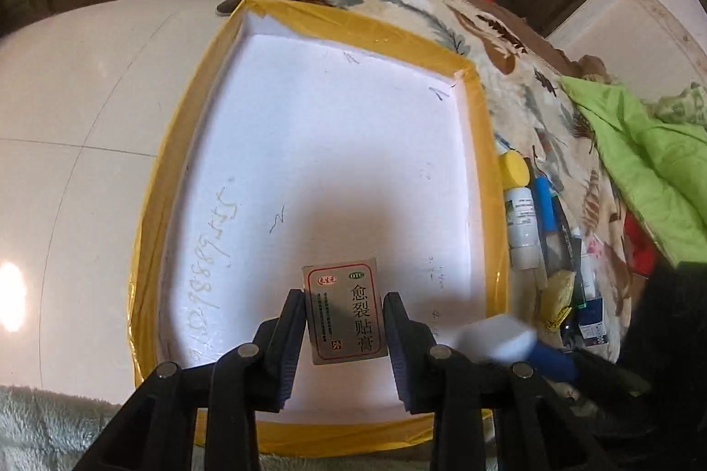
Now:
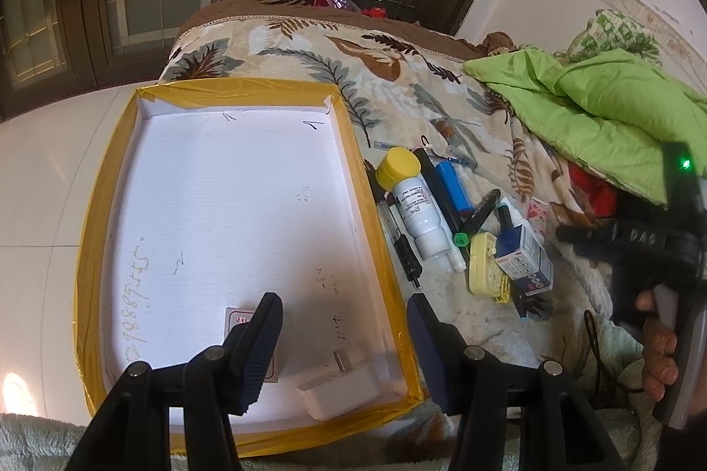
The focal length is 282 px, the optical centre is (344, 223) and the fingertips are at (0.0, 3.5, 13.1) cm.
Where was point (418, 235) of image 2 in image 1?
[516, 247]
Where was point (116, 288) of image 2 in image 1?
[186, 236]
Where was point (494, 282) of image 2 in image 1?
[558, 308]
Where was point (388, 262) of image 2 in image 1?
[504, 269]
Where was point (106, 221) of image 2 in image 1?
[185, 149]
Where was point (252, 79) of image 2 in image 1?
[386, 26]
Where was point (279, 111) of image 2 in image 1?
[406, 68]
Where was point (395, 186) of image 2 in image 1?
[508, 190]
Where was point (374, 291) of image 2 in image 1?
[479, 294]
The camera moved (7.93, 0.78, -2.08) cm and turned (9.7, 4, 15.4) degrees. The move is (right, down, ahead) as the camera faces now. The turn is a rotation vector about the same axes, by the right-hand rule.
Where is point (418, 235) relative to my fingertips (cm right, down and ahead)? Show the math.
In image 1: (516, 247)
Lens distortion: too large to triangulate
Depth ≈ 25.0 cm
Right of the camera ≈ 6.8 cm
Down from the camera ≈ 1.1 cm
From the fingertips = (right, down, depth) - fingertips = (6.8, 1.1, 25.0) - (0.0, 3.5, 13.1) = (6.8, -2.4, 11.9) cm
Would the fingertips close on that exact spot? no
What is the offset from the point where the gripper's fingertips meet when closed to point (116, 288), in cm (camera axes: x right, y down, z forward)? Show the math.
In image 1: (186, 236)
Lens distortion: too large to triangulate
Depth ≈ 16.3 cm
Right of the camera ≈ -17.9 cm
Down from the camera ≈ 5.1 cm
From the fingertips = (right, down, depth) - fingertips = (-17.9, 5.1, 16.3) - (0.0, 3.5, 13.1) = (-17.9, 1.6, 3.2) cm
Would the fingertips close on that exact spot? no
